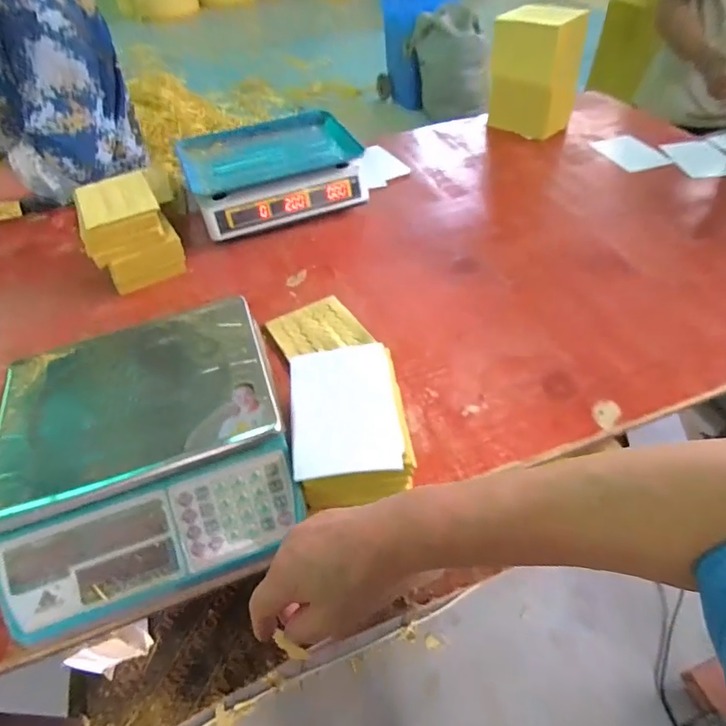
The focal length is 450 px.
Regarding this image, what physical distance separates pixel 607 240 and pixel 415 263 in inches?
13.12

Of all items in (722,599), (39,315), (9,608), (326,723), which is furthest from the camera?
(326,723)

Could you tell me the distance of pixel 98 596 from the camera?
16.95 inches

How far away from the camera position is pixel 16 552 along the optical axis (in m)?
0.427

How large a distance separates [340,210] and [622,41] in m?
2.047

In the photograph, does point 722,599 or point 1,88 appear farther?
point 1,88

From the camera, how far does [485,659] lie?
3.736 feet

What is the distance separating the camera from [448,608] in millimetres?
1199

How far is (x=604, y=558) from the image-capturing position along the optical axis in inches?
8.92

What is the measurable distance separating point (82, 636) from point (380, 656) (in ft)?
2.983

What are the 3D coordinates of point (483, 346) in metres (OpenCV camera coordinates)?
(0.173, -0.024, 0.648)

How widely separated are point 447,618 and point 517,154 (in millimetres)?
1167

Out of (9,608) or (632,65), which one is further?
(632,65)

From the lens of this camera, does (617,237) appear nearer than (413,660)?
Yes

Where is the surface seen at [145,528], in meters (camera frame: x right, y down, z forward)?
(-0.218, 0.166, 0.451)

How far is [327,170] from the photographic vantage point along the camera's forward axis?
2.809 ft

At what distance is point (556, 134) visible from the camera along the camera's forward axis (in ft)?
3.429

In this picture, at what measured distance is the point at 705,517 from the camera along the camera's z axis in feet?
0.678

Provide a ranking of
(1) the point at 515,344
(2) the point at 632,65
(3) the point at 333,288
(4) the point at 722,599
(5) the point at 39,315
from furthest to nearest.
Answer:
(2) the point at 632,65 → (5) the point at 39,315 → (3) the point at 333,288 → (1) the point at 515,344 → (4) the point at 722,599

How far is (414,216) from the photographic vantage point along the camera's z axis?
2.868 ft

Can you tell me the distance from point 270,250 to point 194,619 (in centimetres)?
75.9

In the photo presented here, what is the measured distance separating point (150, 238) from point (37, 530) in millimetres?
490

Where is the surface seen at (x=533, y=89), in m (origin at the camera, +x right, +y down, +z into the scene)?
(0.371, -0.597, 0.981)
